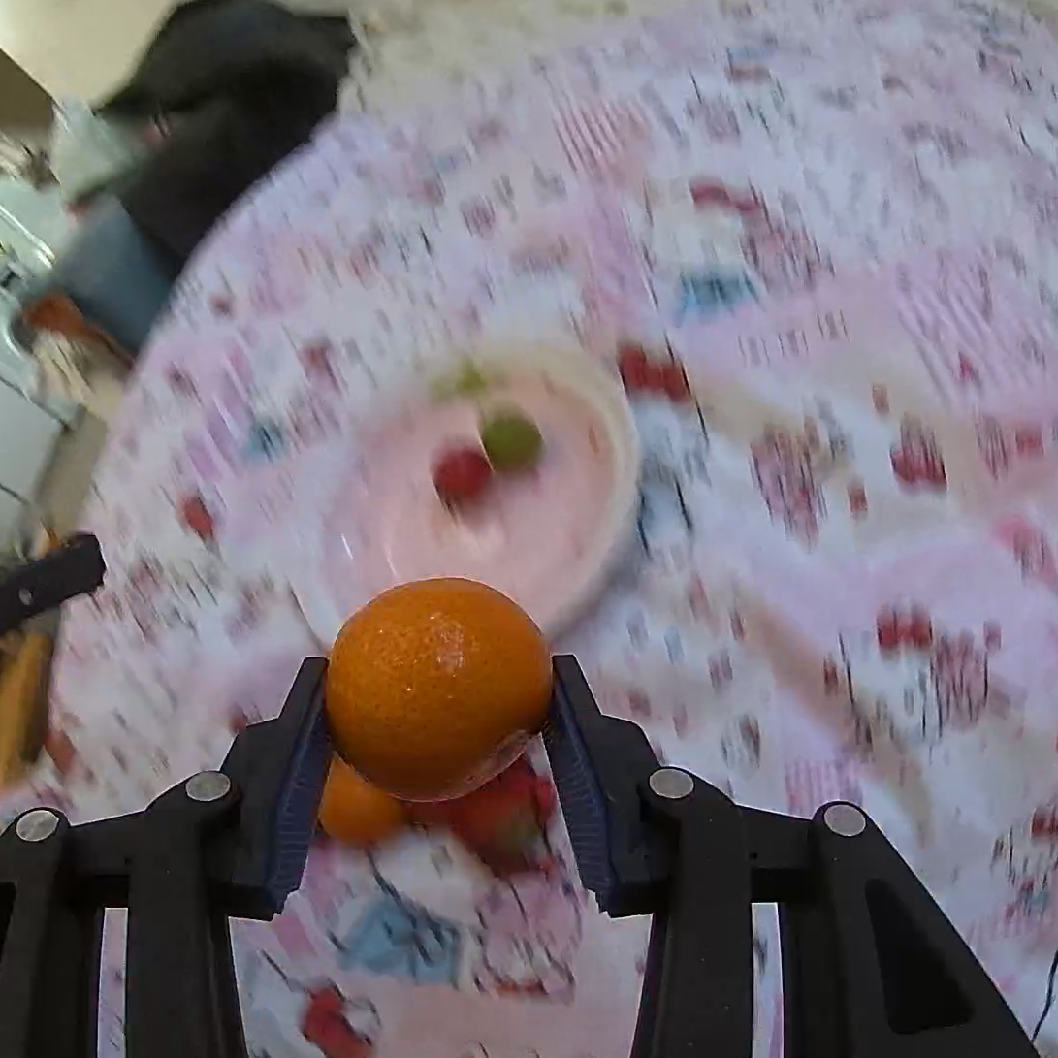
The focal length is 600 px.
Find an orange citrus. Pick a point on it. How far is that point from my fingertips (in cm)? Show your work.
Where the fingertips would meet: pixel (444, 685), depth ≈ 12.9 cm
Orange citrus: pixel (439, 670), depth ≈ 9.8 cm
Forward = object depth - fingertip depth = 9.8 - 12.9 = -3.1 cm
Right of the fingertips ≈ -0.1 cm
Down from the fingertips ≈ -1.1 cm
Distance = √(forward² + right² + down²) = √((-3.1)² + (-0.1)² + (-1.1)²) = 3.3 cm
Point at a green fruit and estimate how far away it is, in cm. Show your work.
Pixel: (509, 438)
Edges: (499, 411), (525, 470)
Apparent size = √((525 - 499)² + (470 - 411)²) = 64 px
Physical size ≈ 3.4 cm
Depth = focal length · physical size / apparent size = 600 · 3.4 / 64 = 31.9 cm
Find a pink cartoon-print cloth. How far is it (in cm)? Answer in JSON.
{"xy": [902, 276], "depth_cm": 21.9}
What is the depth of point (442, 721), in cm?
9.6
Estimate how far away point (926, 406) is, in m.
0.192
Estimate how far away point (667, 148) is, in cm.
36.6
